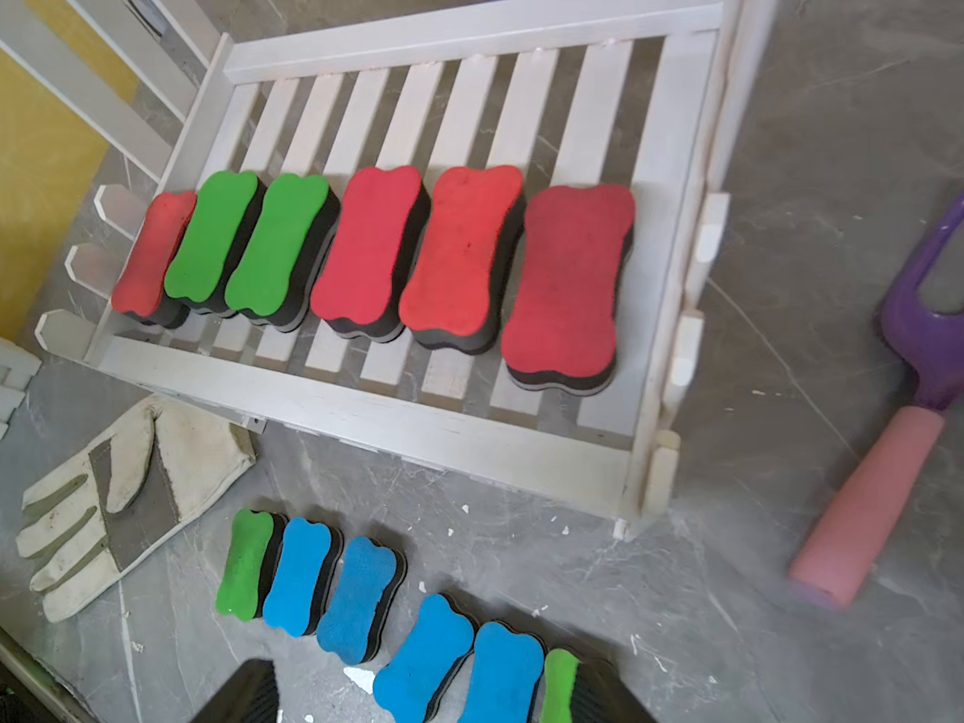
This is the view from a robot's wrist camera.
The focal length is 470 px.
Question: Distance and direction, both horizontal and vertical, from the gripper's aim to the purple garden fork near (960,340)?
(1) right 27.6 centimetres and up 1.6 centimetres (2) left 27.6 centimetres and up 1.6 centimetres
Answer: 1

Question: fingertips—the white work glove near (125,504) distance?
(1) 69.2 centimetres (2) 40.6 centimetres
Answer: 2

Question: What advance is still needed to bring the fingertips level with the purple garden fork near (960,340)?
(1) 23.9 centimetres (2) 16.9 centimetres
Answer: 2

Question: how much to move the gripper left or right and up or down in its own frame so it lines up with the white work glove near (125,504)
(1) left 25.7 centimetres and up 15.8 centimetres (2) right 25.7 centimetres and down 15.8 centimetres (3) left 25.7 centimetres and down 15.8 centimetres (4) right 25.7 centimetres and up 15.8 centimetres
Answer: 3

